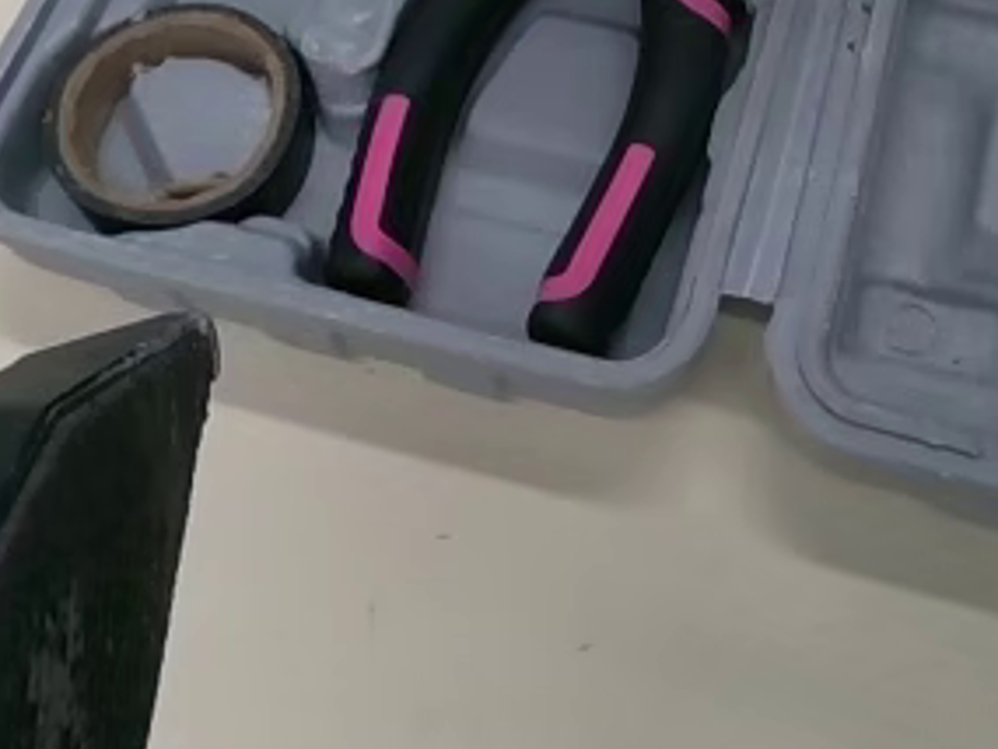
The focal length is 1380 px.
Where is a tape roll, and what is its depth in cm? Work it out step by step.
Position in the image: (264, 183)
Endpoints: (46, 132), (310, 99)
Span in the image = sqrt((310 - 46)^2 + (132 - 99)^2) = 266 px
Physical span ≈ 4.1 cm
Depth = focal length * physical span / span in the image = 1380 * 4.1 / 266 = 21.3 cm
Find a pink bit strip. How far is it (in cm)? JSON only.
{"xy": [597, 239], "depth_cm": 19.3}
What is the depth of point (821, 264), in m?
0.19
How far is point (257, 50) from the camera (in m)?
0.22
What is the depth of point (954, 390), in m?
0.18
